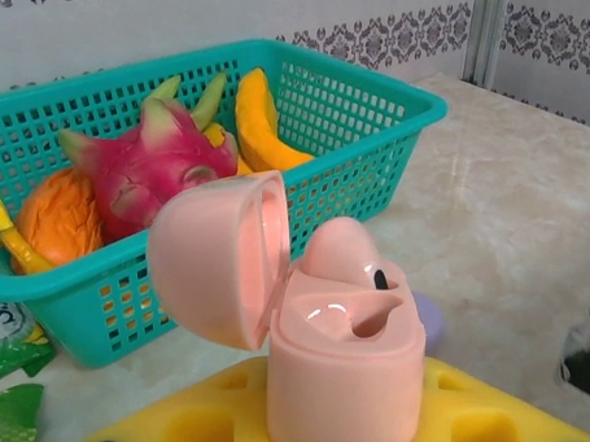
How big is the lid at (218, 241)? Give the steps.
Real span ≈ 2.4 cm
Edge pixels: (215, 181), (224, 345)
Apparent span = √((224 − 215)² + (345 − 181)²) = 164 px
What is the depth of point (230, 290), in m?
0.066
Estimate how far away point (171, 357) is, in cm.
32.5
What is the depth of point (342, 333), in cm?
7.0
